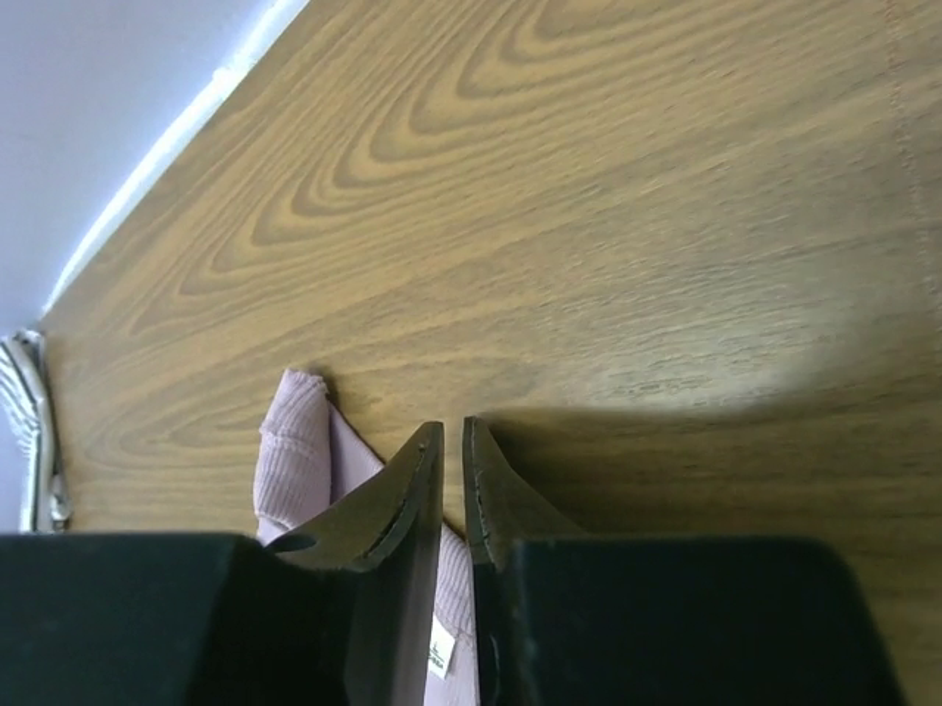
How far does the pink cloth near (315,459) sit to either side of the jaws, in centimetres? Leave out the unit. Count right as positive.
-4.4
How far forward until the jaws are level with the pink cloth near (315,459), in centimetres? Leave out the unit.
1.2
